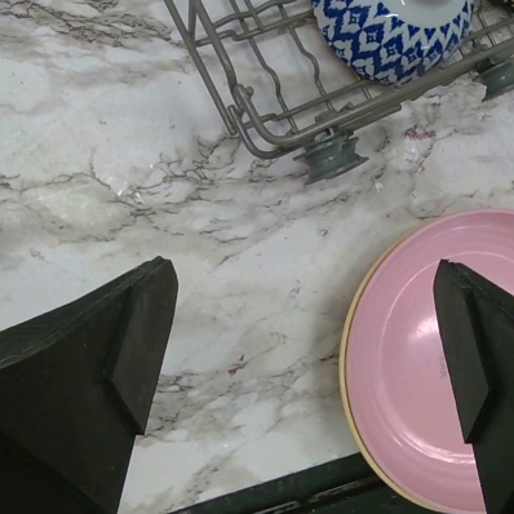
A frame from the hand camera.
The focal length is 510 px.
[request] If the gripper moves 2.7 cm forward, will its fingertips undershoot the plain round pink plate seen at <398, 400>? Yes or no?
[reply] Yes.
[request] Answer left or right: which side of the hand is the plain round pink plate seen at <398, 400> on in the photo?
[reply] right
